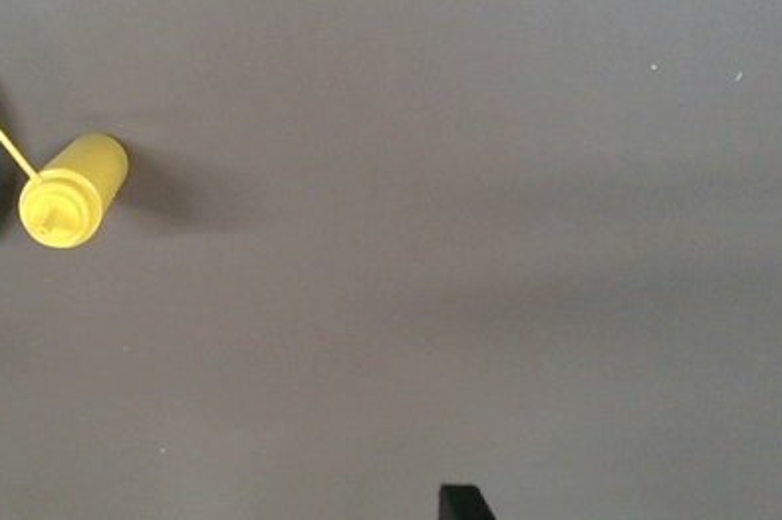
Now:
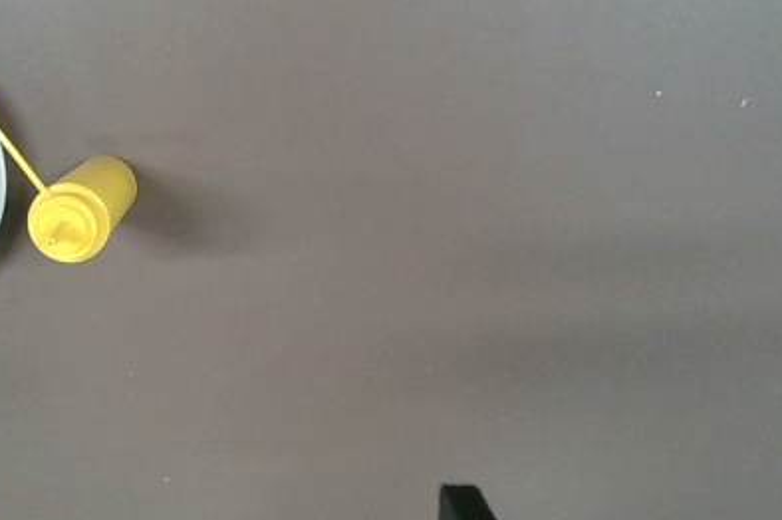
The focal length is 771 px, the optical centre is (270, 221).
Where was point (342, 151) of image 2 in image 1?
[334, 127]
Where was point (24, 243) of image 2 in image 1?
[16, 222]
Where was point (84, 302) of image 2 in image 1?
[77, 279]
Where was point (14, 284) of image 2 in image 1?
[7, 263]
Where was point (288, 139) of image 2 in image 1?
[280, 115]
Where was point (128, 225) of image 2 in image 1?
[120, 203]
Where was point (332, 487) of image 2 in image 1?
[325, 457]
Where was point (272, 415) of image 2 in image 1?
[266, 388]
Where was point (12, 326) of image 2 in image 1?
[6, 303]
